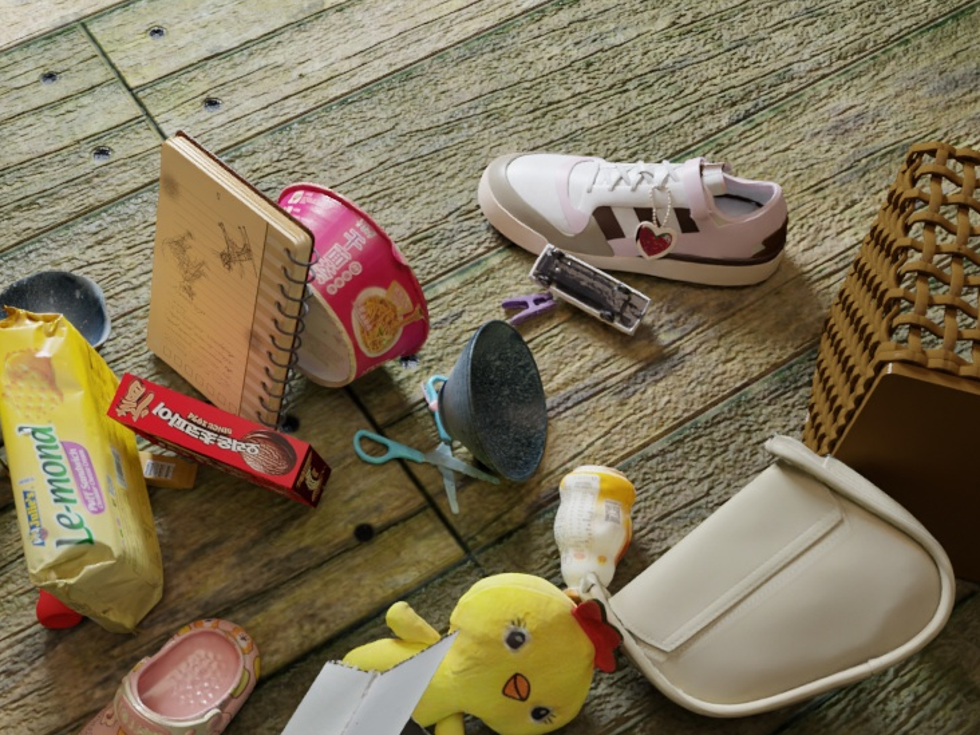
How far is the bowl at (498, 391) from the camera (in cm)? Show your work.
Edge pixels: (502, 320), (503, 478)
Actual size ~ 13.3 cm
Apparent size = sqrt((503 - 502)**2 + (478 - 320)**2) = 158 px
Focal length ~ 1230 px
Distance = focal length * actual size / apparent size = 1230 * 13.3 / 158 = 103.5 cm
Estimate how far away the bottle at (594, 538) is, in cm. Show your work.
Edge pixels: (597, 465), (584, 596)
Actual size ~ 10.7 cm
Apparent size = sqrt((597 - 584)**2 + (596 - 465)**2) = 132 px
Distance = focal length * actual size / apparent size = 1230 * 10.7 / 132 = 99.7 cm
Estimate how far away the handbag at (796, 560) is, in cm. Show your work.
Edge pixels: (665, 696), (896, 501)
Actual size ~ 23.1 cm
Apparent size = sqrt((896 - 665)**2 + (696 - 501)**2) = 302 px
Distance = focal length * actual size / apparent size = 1230 * 23.1 / 302 = 94.1 cm
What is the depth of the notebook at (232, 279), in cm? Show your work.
Edge pixels: (178, 132), (277, 427)
Actual size ~ 25.5 cm
Apparent size = sqrt((277 - 178)**2 + (427 - 132)**2) = 311 px
Distance = focal length * actual size / apparent size = 1230 * 25.5 / 311 = 100.9 cm
